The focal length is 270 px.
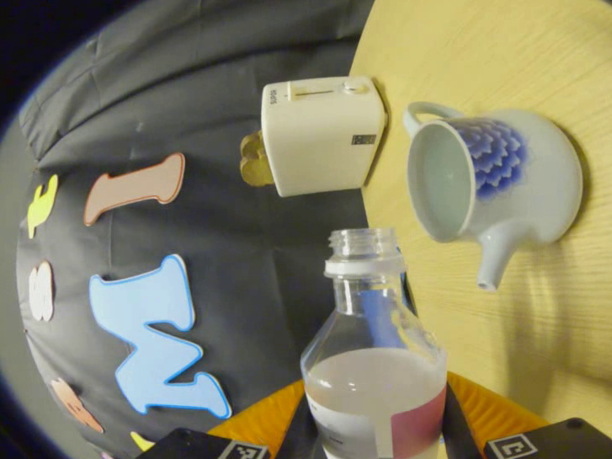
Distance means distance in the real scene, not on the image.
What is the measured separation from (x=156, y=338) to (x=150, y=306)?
0.072 meters

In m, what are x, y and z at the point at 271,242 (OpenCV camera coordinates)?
(-0.066, 0.026, 0.505)

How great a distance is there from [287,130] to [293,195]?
0.746 ft

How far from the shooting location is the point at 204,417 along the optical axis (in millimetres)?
404

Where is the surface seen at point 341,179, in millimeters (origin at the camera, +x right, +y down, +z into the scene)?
(55, -93, 433)

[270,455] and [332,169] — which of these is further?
[332,169]

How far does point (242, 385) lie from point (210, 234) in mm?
331

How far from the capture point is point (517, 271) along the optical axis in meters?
0.142

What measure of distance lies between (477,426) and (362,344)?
59mm

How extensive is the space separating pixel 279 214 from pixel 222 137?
20.5cm

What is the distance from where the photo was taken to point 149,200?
52.8cm

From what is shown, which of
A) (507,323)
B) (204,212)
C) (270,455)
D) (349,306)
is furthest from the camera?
(204,212)

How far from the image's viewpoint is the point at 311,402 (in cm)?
8.7

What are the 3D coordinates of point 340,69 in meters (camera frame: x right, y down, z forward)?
(0.044, -0.366, 0.450)

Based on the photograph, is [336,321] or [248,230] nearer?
[336,321]

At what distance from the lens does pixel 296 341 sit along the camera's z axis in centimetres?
45.2

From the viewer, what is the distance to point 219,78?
1.397ft

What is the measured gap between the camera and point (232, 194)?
520 mm

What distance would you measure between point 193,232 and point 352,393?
491 mm

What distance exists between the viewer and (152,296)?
0.477m

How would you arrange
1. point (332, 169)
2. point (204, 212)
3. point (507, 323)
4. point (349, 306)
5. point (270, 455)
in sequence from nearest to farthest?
point (270, 455), point (349, 306), point (507, 323), point (332, 169), point (204, 212)

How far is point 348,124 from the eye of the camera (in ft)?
0.985

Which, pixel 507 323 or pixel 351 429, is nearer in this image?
pixel 351 429
